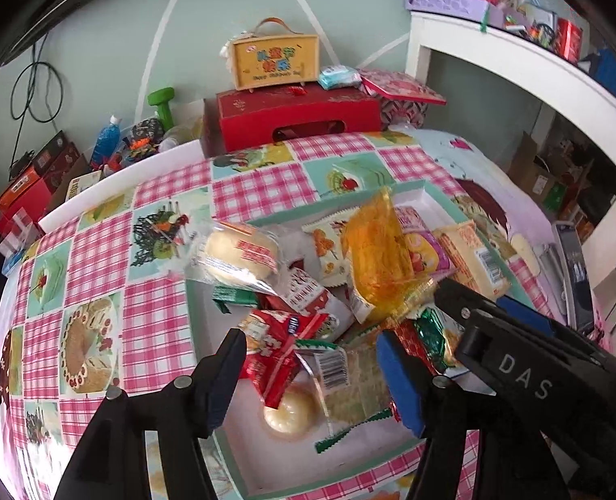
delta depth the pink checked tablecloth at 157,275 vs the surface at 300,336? 0.085 metres
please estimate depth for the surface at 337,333 0.174 metres
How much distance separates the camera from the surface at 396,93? 0.443 metres
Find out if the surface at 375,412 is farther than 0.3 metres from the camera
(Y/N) N
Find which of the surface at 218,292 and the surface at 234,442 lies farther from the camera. The surface at 218,292
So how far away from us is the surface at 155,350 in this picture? 0.188 metres
